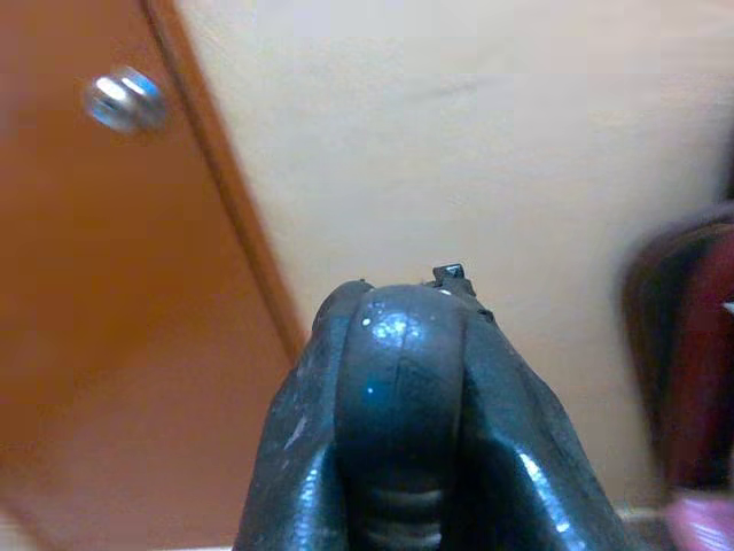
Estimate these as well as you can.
(1) Looking at this photo, what's the depth of the spot at pixel (397,131)?
Solution: 51.7 cm
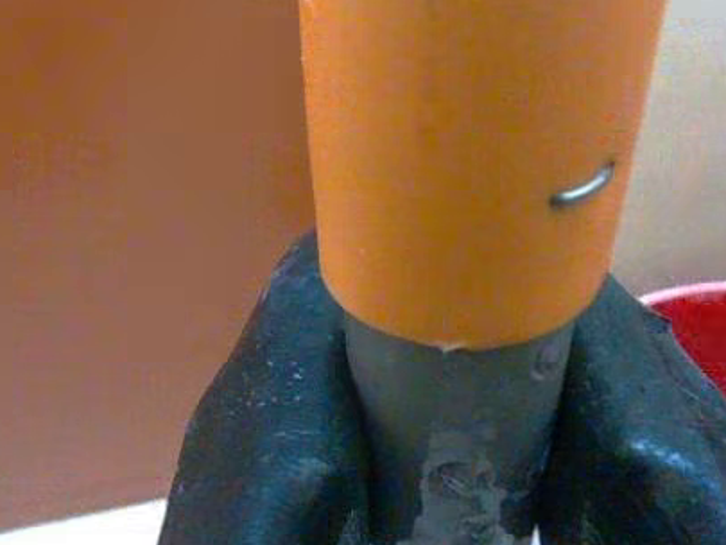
(2) Looking at this photo, what's the depth of the spot at pixel (509,447)?
Solution: 6.7 cm
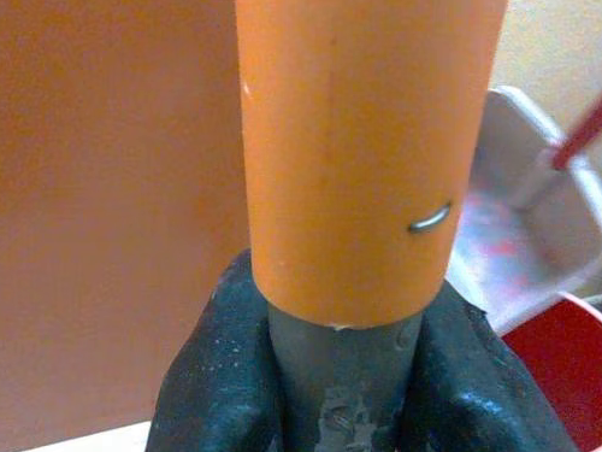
(3) Looking at this photo, what's the depth of the spot at pixel (312,438)?
Solution: 7.1 cm
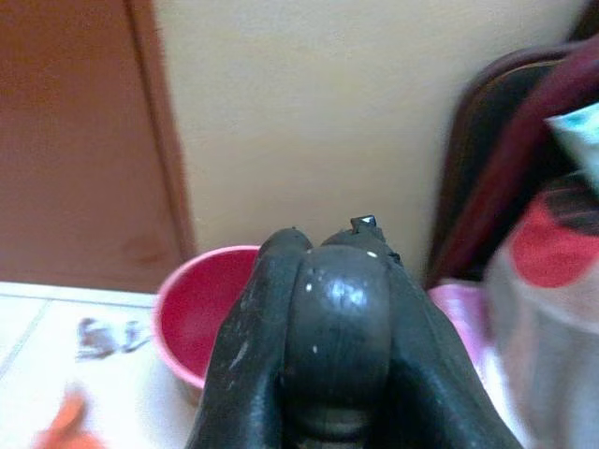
(4) Looking at this photo, what's the depth of the spot at pixel (317,137)?
Solution: 59.5 cm
